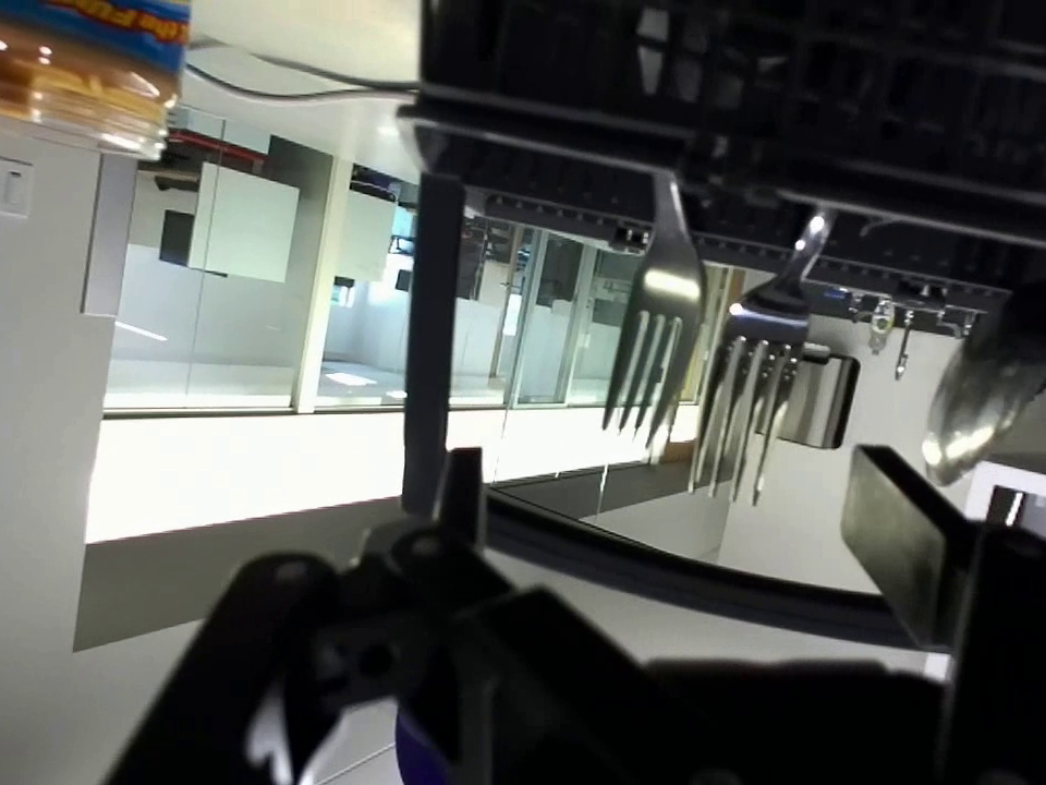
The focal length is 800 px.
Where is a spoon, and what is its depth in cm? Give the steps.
Position in the image: (999, 360)
Edges: (958, 346), (1033, 397)
Span in pixels = √((1033 − 958)² + (397 − 346)²) = 91 px
Actual span ≈ 2.3 cm
Depth = focal length × actual span / span in pixels = 800 × 2.3 / 91 = 20.2 cm
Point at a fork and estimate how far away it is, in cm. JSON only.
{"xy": [770, 304], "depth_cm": 22.7}
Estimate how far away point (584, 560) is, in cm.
21.7
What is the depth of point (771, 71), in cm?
13.6
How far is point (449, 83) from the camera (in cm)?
13.7
